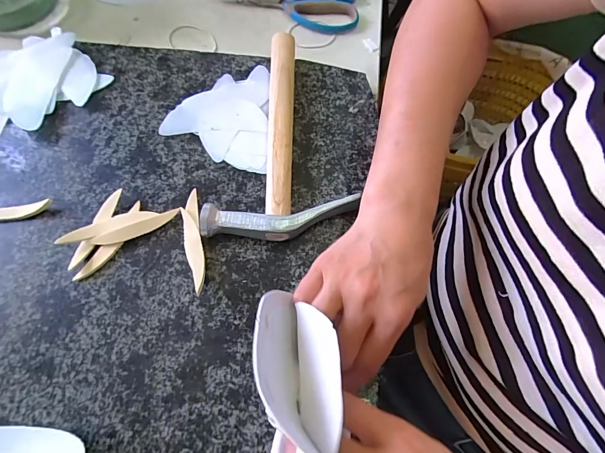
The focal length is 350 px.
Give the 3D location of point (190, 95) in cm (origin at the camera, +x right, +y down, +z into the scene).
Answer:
(-12.2, -14.3, 38.4)

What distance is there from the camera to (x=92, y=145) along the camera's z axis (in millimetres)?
355

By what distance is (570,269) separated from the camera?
20.4 cm

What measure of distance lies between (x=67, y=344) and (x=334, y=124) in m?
0.317

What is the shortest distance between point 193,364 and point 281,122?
0.772ft

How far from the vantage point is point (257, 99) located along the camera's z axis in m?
0.379

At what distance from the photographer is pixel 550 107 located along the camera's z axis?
0.244m

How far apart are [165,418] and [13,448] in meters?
0.105

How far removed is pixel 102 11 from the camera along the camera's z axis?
0.461 m

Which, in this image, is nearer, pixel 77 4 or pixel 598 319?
pixel 598 319

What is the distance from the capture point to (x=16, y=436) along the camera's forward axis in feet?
0.819

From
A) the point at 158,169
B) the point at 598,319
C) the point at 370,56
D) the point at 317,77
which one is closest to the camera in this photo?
the point at 598,319

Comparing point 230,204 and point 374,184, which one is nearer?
point 374,184

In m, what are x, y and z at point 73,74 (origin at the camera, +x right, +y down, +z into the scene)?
(-0.249, -0.165, 0.386)

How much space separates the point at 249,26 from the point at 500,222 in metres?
0.394

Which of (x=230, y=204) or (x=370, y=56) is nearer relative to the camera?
(x=230, y=204)

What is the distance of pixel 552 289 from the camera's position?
0.714 ft

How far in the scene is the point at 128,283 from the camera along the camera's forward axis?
30.1 centimetres

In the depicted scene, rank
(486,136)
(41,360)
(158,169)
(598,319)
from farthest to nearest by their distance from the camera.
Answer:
(486,136)
(158,169)
(41,360)
(598,319)

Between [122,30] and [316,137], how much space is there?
301mm

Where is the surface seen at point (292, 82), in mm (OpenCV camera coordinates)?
(-11, -154, 377)

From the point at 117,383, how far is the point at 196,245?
12.5 cm

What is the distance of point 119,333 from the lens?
0.284m
